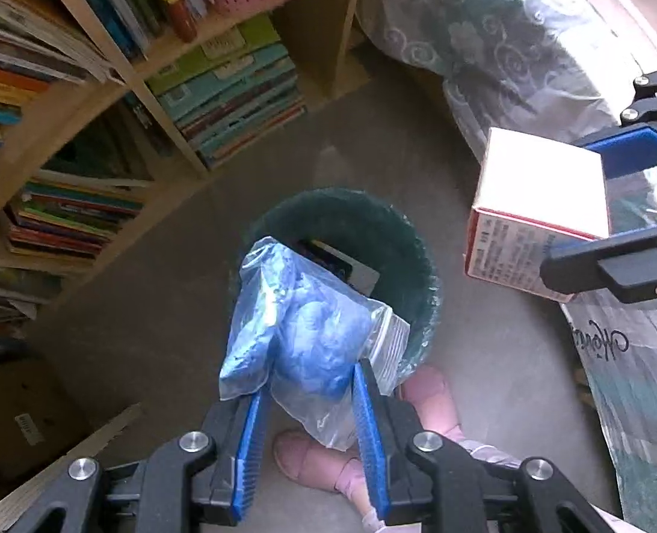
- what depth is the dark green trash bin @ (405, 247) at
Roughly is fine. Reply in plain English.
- 46 centimeters.
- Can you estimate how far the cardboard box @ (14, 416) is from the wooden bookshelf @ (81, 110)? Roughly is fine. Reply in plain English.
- That's roughly 51 centimeters.
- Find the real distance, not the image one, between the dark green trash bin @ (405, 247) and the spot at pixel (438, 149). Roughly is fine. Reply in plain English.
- Estimated: 37 centimeters.
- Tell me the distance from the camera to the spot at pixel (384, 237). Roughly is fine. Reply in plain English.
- It's about 48 centimeters away.
